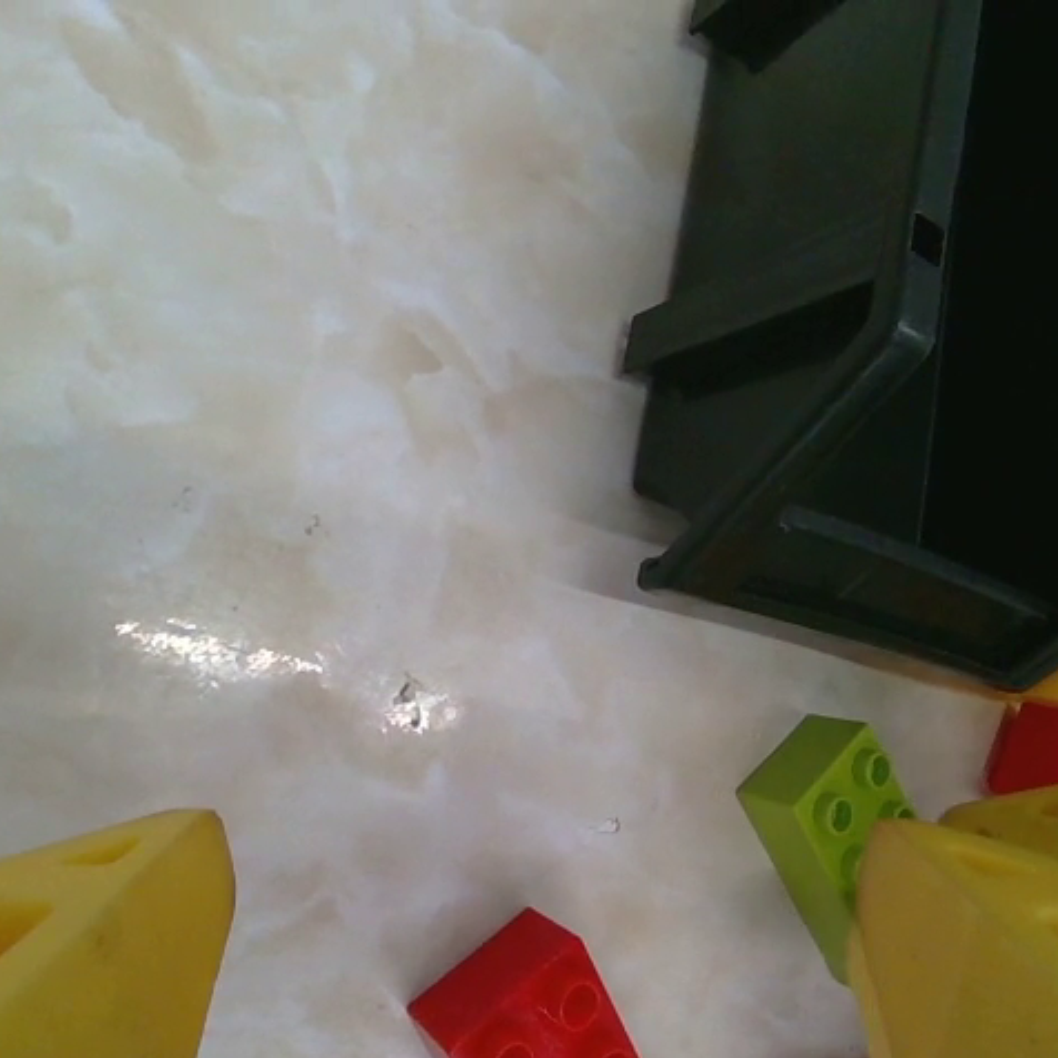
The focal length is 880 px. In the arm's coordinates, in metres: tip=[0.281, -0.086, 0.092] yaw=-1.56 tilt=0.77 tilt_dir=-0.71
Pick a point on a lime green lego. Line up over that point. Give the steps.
Lime green lego: pixel (830, 812)
Spot straight below the gripper: (310, 762)
Gap right in the picture ~ 0.112 m
Gap up in the picture ~ -0.016 m
Picture right, in the arm's axes = (cos(yaw), sin(yaw)) = (cos(-1.56), sin(-1.56)) = (0.011, -1.000)
Picture up, in the arm's axes = (-sin(yaw), cos(yaw)) = (1.000, 0.011)
Move = gap right * picture right + gap up * picture up = 0.112 * (0.011, -1.000) + (-0.016) * (1.000, 0.011) = (-0.015, -0.112) m
New position = tip + move = (0.281, -0.086) + (-0.015, -0.112) = (0.266, -0.198) m
Distance to move = sqrt((-0.015)**2 + (-0.112)**2) = 0.113 m
Lined up before moving (within 0.02 m)? 0.113 >= 0.02, so no
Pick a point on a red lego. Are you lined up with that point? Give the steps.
Red lego: pixel (543, 1001)
Spot straight below the gripper: (310, 762)
Gap right in the picture ~ 0.039 m
Gap up in the picture ~ -0.043 m
Picture right, in the arm's axes = (cos(yaw), sin(yaw)) = (cos(-1.56), sin(-1.56)) = (0.011, -1.000)
Picture up, in the arm's axes = (-sin(yaw), cos(yaw)) = (1.000, 0.011)
Move = gap right * picture right + gap up * picture up = 0.039 * (0.011, -1.000) + (-0.043) * (1.000, 0.011) = (-0.043, -0.039) m
New position = tip + move = (0.281, -0.086) + (-0.043, -0.039) = (0.238, -0.125) m
Distance to move = sqrt((-0.043)**2 + (-0.039)**2) = 0.058 m
Lined up (within 0.02 m)? 0.058 >= 0.02, so no
